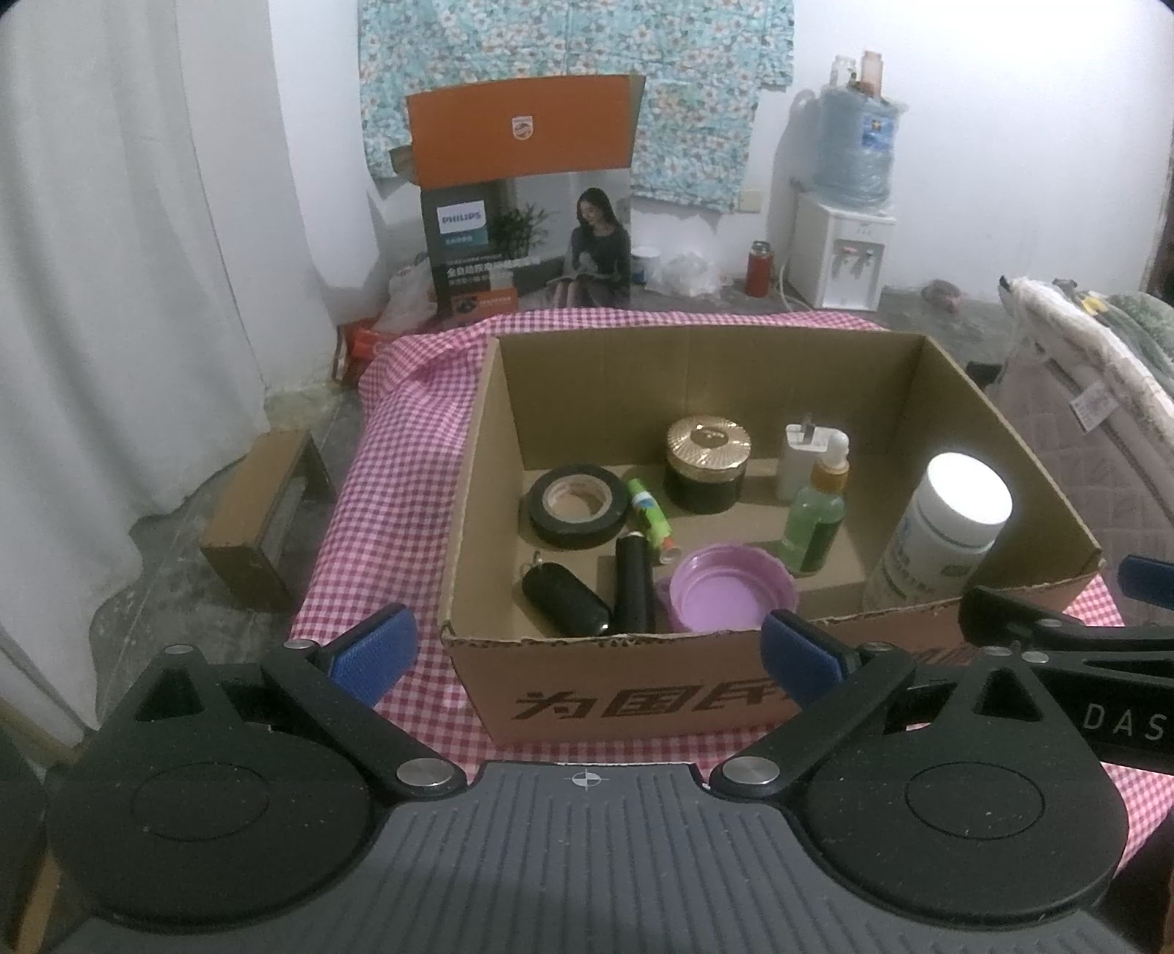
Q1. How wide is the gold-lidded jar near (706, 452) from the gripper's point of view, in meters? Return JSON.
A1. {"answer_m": 0.049}

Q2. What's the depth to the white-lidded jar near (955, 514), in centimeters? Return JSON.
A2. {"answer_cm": 20.5}

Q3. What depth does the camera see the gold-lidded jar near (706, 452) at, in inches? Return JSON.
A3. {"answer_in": 13.2}

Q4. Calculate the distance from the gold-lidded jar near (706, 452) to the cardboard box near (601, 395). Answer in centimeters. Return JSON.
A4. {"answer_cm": 7.7}

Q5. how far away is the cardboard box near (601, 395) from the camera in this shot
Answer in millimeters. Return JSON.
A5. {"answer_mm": 352}

